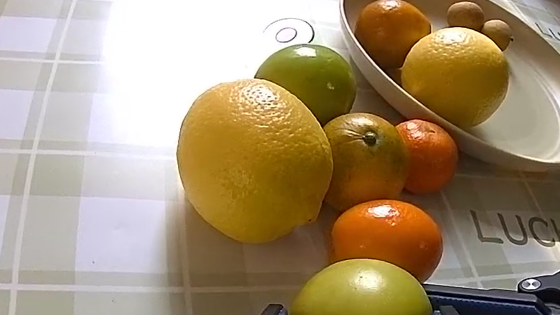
Which sits closer to the camera, the plate at pixel (x=547, y=118) or the orange fruit at pixel (x=389, y=231), in this frame? Tell me briefly.
The nearer one is the orange fruit.

Which sits closer to the camera, the yellow-green fruit at pixel (x=254, y=156) or the green fruit at pixel (x=316, y=74), in this frame? Tell me briefly.
The nearer one is the yellow-green fruit.

The yellow-green fruit at pixel (x=254, y=156) less wide than 3 inches? (yes/no)
yes

